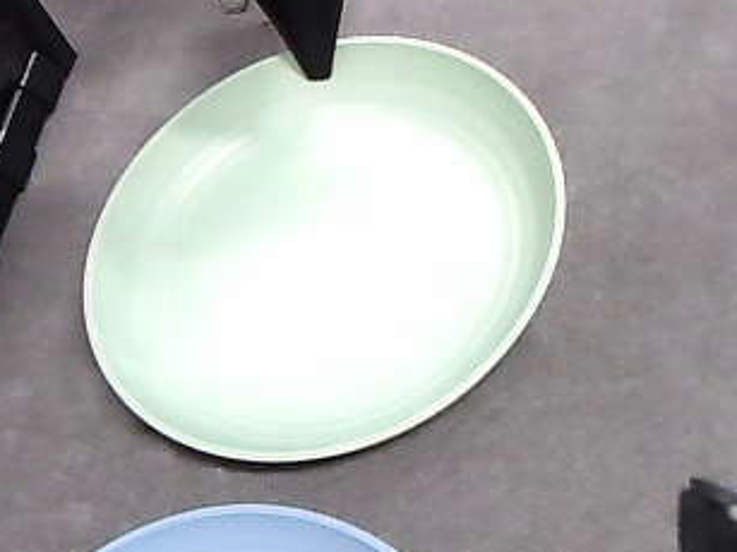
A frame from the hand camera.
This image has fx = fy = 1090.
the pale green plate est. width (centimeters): 20.1
